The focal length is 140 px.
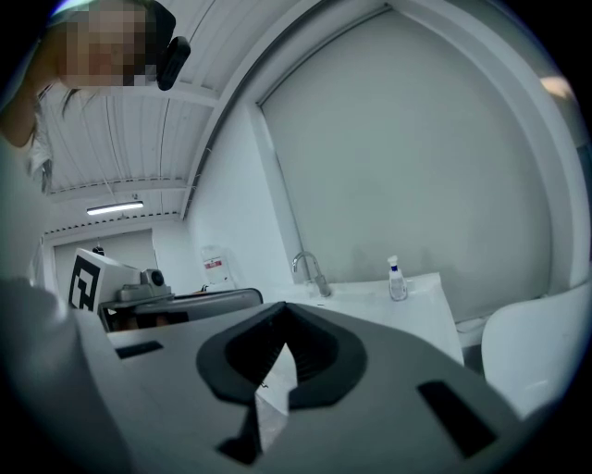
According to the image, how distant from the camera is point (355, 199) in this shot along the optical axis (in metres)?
0.713

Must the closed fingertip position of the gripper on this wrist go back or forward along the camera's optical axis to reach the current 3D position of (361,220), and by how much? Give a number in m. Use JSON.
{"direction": "forward", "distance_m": 0.602}

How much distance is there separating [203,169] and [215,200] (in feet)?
2.763

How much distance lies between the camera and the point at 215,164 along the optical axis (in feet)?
5.250

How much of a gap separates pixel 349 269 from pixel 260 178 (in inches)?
34.90

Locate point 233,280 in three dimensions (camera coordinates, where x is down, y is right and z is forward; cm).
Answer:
(54.8, -72.4, 161.4)

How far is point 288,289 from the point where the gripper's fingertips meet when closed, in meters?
0.857

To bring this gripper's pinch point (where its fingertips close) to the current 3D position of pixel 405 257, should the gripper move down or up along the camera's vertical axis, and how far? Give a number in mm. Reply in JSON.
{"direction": "down", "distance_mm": 56}

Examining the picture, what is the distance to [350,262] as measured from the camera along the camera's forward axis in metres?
0.778

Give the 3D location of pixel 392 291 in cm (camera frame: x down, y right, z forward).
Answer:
(20.1, 36.4, 42.4)

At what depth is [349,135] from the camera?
669 millimetres

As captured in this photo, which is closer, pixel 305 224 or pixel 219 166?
pixel 305 224

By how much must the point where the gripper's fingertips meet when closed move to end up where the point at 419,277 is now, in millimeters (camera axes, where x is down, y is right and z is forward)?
(109, 503, 315)

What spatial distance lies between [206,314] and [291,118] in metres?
1.273

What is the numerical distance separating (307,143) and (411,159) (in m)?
0.645

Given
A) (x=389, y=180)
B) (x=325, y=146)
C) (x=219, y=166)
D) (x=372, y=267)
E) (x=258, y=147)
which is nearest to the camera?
(x=389, y=180)

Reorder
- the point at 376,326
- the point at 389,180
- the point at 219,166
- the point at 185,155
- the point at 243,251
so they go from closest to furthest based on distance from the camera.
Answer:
the point at 376,326, the point at 389,180, the point at 243,251, the point at 219,166, the point at 185,155

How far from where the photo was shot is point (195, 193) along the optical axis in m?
2.505

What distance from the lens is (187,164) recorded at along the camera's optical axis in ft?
6.416

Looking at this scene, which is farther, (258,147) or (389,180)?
(258,147)

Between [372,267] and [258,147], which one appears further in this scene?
[258,147]

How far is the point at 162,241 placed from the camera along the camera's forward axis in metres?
3.035

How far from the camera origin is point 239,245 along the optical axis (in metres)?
1.367

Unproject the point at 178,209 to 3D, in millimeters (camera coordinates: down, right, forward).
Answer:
(-763, -3331, 3386)

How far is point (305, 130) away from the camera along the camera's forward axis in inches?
33.41

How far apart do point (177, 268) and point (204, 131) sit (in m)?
3.527

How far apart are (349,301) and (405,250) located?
373 millimetres
